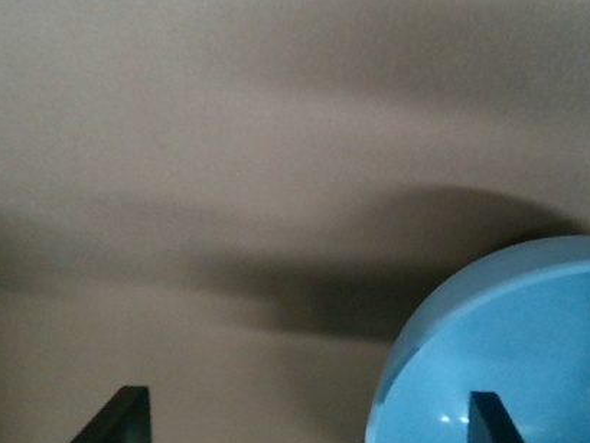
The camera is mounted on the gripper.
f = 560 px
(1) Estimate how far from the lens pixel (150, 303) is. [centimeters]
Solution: 23.1 centimeters.
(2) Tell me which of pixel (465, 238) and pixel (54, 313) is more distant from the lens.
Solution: Pixel (54, 313).
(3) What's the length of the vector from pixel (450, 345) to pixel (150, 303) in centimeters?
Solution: 12.1 centimeters.
